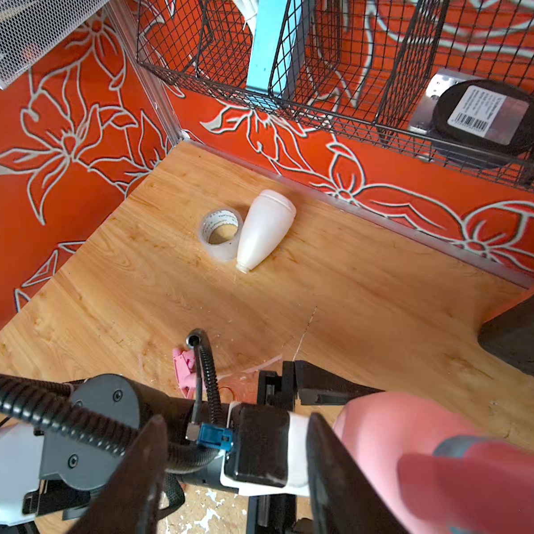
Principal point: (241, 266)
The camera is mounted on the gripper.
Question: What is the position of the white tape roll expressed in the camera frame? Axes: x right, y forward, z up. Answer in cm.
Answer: (-2.6, 61.1, 8.5)

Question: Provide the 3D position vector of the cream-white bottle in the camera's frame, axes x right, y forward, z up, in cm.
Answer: (6.1, 53.1, 7.7)

